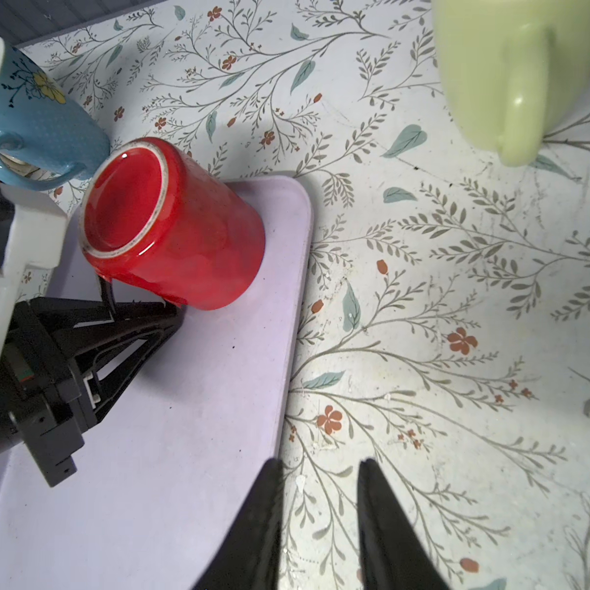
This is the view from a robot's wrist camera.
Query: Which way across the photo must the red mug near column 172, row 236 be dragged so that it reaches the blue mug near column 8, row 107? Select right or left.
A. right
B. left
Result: B. left
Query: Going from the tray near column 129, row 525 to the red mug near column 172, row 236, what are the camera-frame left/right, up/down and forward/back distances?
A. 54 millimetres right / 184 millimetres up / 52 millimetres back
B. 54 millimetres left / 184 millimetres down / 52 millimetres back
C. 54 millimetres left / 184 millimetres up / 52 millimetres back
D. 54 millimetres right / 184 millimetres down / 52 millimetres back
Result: A. 54 millimetres right / 184 millimetres up / 52 millimetres back
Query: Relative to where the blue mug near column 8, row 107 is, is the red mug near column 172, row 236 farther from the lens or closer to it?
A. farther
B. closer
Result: B. closer
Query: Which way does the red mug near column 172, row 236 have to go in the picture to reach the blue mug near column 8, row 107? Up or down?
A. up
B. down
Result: A. up
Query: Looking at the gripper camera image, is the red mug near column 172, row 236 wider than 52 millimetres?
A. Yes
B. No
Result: A. Yes
